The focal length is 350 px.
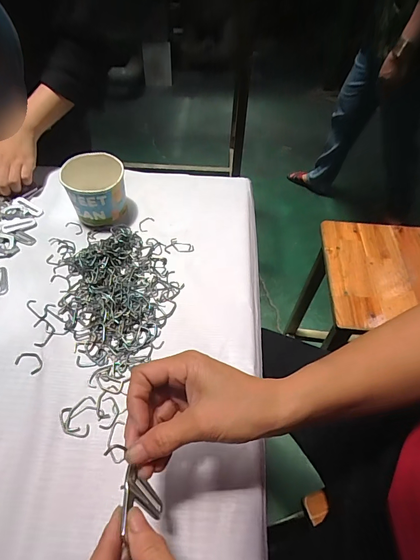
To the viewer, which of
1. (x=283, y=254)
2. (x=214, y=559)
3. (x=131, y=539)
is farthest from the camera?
(x=283, y=254)

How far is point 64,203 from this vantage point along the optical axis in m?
0.569

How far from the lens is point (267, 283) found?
159.9 cm

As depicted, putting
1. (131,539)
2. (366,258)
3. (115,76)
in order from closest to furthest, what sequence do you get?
(131,539) → (366,258) → (115,76)

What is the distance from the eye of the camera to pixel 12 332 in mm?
416

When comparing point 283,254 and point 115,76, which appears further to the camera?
point 115,76

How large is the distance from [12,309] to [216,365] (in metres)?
0.317

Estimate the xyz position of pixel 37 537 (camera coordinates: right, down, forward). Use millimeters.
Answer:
(-145, 217, 291)

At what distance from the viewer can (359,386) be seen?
271mm

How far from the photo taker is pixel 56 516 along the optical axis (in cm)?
30.0

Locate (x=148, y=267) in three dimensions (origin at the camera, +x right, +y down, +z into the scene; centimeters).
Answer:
(-8.8, -1.8, 48.9)

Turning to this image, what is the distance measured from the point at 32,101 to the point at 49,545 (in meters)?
0.642

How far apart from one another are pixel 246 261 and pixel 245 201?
0.137 metres

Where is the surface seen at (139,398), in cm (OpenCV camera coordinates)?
(-4.9, 8.3, 24.1)

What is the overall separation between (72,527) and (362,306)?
584 mm

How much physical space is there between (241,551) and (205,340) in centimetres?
20.3

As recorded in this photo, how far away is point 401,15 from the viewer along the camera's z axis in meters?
1.378

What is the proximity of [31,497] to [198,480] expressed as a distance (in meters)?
0.149

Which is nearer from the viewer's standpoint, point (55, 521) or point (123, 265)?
point (55, 521)

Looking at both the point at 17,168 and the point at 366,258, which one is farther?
the point at 366,258

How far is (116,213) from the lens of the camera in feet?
1.742

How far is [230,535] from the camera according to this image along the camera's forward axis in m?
0.294

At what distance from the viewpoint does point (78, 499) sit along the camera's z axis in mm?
306
